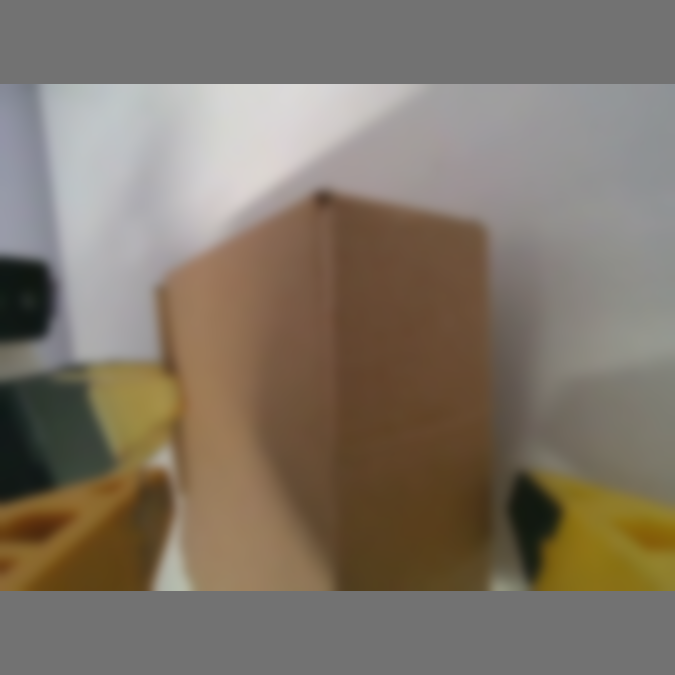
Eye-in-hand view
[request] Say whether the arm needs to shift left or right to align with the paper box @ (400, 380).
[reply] Relative to the end effector, the paper box @ (400, 380) falls on the right.
